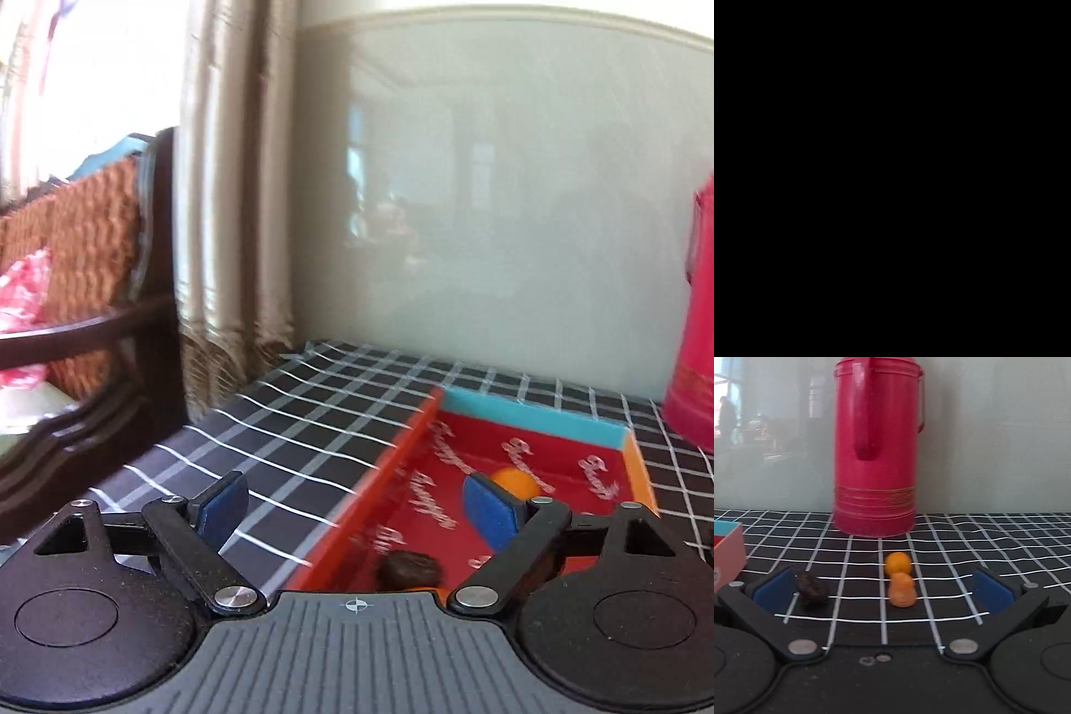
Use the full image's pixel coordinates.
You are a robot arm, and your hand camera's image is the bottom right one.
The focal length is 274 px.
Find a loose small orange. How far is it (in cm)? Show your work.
Location: (898, 563)
Opposite edges: (884, 565), (911, 562)
Size in the image = √((911 - 884)² + (565 - 562)²) = 27 px
True size ≈ 3.1 cm
Distance = focal length × true size / size in the image = 274 × 3.1 / 27 = 31.5 cm
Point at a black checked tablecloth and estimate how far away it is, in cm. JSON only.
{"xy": [1038, 548], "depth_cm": 39.0}
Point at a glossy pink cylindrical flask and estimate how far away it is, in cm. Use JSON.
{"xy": [875, 432], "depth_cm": 38.8}
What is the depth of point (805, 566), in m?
0.330
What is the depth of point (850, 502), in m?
0.432
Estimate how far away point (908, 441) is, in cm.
42.1
